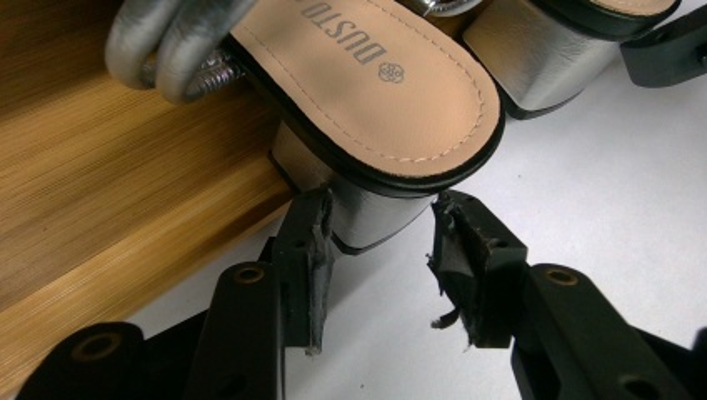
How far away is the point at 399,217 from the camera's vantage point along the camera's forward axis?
89mm

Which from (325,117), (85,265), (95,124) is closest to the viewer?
(325,117)

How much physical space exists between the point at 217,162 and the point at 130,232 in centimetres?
3.7

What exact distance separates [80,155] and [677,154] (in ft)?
0.907

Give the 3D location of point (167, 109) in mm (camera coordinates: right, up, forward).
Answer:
(-71, 35, 139)

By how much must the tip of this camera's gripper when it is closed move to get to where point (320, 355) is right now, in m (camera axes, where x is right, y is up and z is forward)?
(-0.021, -0.047, 0.010)

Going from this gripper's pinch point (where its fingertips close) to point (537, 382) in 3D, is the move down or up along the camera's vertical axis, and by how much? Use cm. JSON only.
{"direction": "down", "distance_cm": 2.7}

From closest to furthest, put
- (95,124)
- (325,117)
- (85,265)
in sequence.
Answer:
(325,117) → (85,265) → (95,124)

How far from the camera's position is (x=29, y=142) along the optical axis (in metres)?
0.124

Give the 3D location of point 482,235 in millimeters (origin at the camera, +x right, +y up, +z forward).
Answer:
(28, -8, 78)

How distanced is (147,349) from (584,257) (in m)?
0.166

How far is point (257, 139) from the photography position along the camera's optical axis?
0.141m

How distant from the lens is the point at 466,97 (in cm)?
9.3

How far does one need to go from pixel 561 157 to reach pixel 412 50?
127 mm

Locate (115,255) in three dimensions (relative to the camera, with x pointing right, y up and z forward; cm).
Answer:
(-7.4, -1.8, 11.2)

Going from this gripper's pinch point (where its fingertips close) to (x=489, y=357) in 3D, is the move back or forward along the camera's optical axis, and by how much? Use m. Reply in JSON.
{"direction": "forward", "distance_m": 0.021}

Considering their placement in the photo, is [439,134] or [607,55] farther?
[607,55]

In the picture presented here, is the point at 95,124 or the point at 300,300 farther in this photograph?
the point at 95,124

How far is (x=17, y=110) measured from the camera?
0.415 feet

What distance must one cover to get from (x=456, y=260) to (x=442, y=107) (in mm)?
38

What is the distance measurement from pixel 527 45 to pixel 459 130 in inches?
3.15

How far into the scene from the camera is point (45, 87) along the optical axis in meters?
0.131

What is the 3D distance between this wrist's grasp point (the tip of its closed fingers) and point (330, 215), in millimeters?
26

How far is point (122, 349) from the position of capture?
0.179ft

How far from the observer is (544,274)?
0.225 ft

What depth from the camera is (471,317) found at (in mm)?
81

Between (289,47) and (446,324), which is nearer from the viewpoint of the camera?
(289,47)
